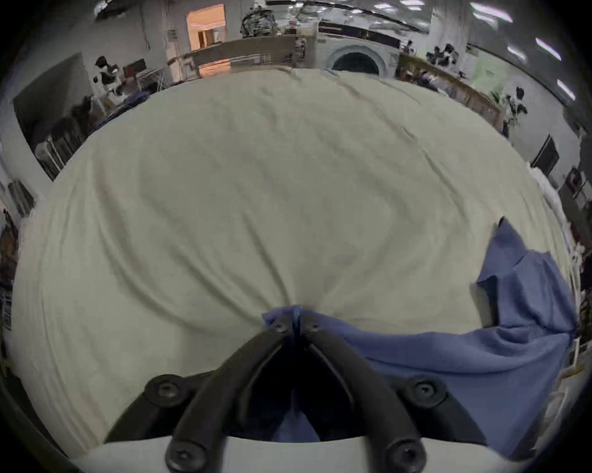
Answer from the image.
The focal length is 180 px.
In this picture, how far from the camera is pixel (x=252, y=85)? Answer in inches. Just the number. 12.1
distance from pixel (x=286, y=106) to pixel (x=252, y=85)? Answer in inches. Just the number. 6.2
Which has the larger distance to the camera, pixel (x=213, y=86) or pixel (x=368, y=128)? pixel (x=213, y=86)
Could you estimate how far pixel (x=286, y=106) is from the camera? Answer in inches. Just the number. 9.9
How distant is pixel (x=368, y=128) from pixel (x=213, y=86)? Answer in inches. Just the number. 15.7
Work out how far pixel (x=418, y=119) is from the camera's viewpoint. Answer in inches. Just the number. 11.0
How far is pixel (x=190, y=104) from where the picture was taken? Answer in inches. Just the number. 10.7
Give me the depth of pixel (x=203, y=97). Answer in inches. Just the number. 11.2
